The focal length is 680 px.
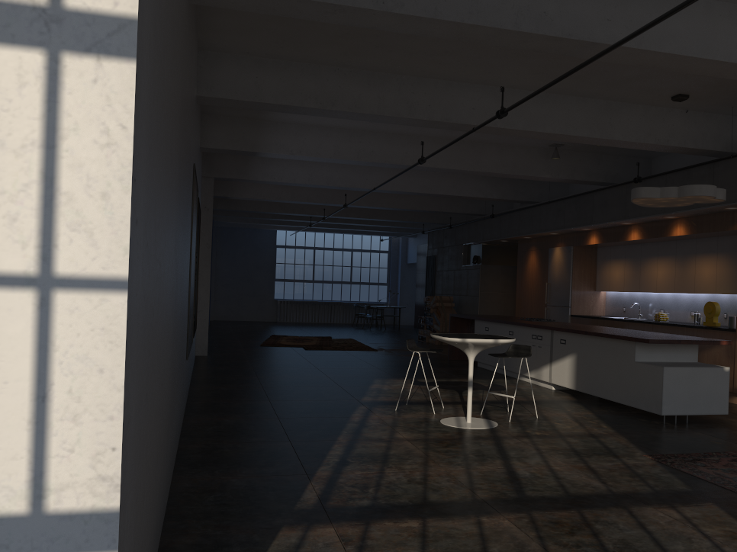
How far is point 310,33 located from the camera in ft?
22.5

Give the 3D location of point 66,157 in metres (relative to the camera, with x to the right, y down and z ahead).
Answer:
(-0.79, -0.31, 1.82)

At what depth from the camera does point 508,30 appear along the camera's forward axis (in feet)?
17.2

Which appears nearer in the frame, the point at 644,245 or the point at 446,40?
the point at 446,40

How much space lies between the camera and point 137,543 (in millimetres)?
2399

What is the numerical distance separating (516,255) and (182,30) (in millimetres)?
14238

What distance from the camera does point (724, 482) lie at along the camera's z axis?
517 cm

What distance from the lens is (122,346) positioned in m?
1.84

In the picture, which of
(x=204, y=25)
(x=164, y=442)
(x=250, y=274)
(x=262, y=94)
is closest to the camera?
(x=164, y=442)

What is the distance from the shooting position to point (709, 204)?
30.1 feet

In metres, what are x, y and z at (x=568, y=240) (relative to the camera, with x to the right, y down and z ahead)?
(4.12, -0.73, 13.78)

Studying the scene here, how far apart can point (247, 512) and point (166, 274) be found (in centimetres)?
167

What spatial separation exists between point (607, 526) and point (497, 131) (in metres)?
5.57

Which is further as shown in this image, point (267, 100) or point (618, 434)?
point (267, 100)

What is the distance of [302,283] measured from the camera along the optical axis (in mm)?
26856

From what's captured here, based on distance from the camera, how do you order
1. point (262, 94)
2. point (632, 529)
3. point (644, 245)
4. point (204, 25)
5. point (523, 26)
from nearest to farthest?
1. point (632, 529)
2. point (523, 26)
3. point (204, 25)
4. point (262, 94)
5. point (644, 245)

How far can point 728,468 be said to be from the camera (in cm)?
559

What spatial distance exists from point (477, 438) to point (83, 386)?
5.22m

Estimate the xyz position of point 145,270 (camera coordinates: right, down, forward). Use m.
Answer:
(-0.76, -0.02, 2.32)

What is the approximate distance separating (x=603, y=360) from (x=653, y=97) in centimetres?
340

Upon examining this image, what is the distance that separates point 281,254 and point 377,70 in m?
19.1

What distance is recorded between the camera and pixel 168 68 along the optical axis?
10.2ft
